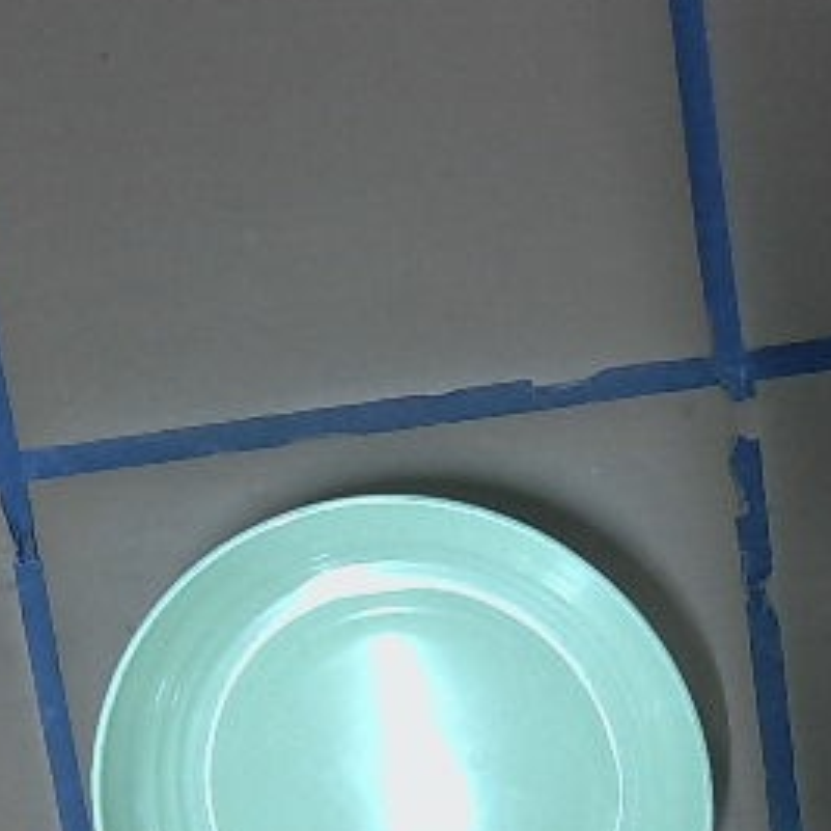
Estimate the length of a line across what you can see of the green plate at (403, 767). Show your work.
Actual size ≈ 20.6 cm
Edge pixels: (94, 798), (711, 798)
Apparent size = 711 - 94 = 617 px
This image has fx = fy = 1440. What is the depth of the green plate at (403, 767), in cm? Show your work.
Depth = focal length · actual size / apparent size = 1440 · 20.6 / 617 = 48.1 cm
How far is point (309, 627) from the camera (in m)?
0.479
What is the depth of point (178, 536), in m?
0.482
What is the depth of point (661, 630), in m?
0.471
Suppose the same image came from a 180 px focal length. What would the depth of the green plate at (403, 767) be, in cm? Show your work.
Depth = focal length · actual size / apparent size = 180 · 20.6 / 617 = 6.0 cm
